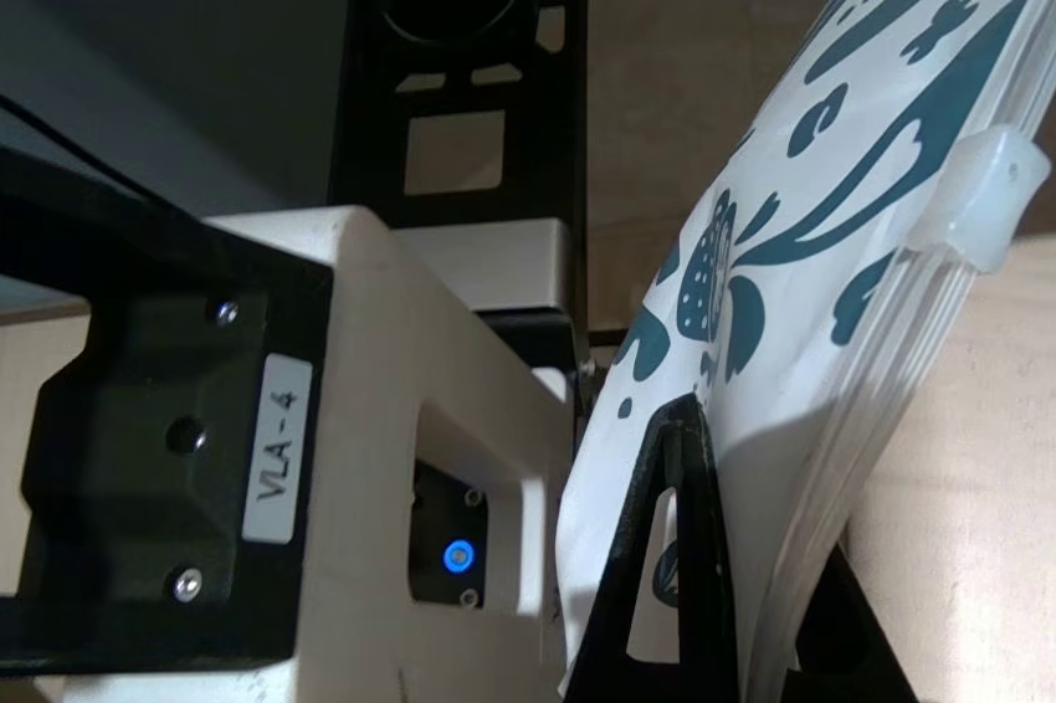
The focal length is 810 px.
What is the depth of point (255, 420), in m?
0.167
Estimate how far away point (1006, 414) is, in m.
0.272
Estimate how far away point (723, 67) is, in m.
1.166
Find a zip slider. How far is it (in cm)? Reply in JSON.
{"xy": [993, 200], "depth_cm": 6.8}
